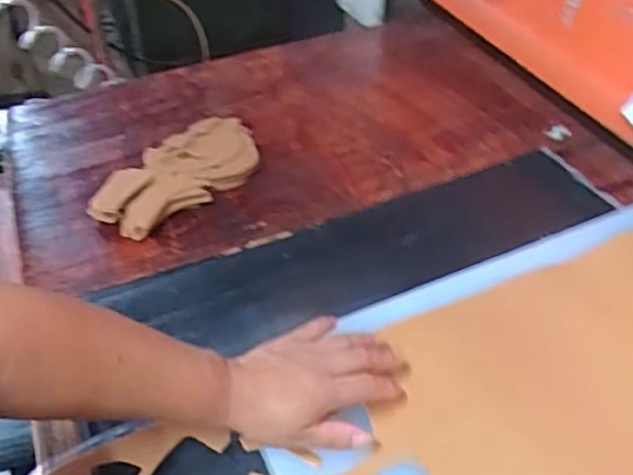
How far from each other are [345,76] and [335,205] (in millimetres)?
313

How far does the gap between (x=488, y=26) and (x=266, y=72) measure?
0.335 metres

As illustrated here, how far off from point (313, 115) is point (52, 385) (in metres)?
0.598

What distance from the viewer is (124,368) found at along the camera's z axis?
40.1 centimetres

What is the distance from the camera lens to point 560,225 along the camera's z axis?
2.199 feet

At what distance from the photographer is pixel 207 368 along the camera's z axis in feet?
1.455

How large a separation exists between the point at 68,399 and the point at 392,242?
0.394 metres

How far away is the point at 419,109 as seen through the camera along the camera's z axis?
3.026 feet

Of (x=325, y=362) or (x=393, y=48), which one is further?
(x=393, y=48)

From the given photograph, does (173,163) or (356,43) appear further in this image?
(356,43)

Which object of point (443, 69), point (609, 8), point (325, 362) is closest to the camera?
point (325, 362)

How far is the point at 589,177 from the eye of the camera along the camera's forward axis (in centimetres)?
78.5

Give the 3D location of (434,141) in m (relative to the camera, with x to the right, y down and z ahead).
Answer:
(0.151, -0.123, 0.858)

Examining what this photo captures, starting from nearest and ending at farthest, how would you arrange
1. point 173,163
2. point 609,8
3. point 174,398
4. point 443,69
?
point 174,398
point 609,8
point 173,163
point 443,69

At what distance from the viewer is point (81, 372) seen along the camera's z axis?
1.250 ft

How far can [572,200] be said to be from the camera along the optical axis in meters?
0.724

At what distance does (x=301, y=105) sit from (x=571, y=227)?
0.417 m

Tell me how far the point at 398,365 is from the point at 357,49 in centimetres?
64.8

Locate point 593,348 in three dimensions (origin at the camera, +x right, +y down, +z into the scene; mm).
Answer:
(295, 119, 711)

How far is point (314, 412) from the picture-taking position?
0.465m

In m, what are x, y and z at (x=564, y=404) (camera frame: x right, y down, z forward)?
(0.271, 0.182, 0.723)

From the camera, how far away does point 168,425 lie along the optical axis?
51.3cm
